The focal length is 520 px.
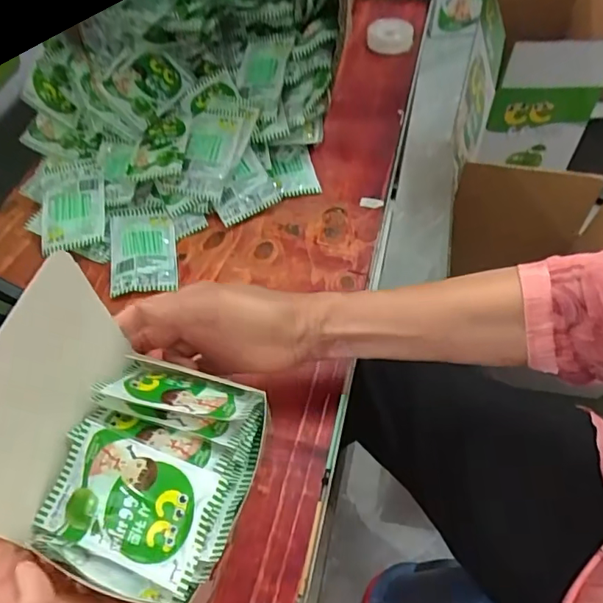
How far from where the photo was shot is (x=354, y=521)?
953 mm

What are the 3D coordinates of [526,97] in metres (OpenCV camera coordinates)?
(0.442, -0.400, 1.023)

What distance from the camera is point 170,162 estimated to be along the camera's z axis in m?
0.557

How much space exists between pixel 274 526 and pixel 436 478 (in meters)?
0.325

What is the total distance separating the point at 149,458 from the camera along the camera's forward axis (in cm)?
31.9

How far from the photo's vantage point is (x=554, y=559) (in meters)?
0.622

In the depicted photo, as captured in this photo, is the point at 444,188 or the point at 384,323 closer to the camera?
the point at 384,323

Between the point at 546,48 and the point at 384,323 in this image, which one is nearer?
the point at 384,323

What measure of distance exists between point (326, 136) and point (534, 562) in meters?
0.572

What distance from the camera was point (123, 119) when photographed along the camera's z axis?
23.72 inches

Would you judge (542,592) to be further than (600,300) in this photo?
Yes

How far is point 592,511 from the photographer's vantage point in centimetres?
60.3

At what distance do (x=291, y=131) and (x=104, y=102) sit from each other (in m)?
0.218

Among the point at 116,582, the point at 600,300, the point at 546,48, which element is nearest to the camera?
the point at 116,582

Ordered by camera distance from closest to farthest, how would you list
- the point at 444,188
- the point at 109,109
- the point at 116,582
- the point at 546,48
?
the point at 116,582 → the point at 109,109 → the point at 546,48 → the point at 444,188

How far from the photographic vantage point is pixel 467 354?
0.387 meters

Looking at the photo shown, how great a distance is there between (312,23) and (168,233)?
0.297 metres

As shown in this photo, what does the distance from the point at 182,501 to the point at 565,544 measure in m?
0.521

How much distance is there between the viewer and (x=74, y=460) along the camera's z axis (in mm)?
329

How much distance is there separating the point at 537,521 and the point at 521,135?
31.50 inches

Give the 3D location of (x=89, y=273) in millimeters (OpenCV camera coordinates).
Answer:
(-222, -30, 546)

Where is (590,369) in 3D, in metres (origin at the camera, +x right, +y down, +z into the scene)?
(0.207, 0.049, 0.373)

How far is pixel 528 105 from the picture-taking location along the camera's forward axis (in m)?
1.036
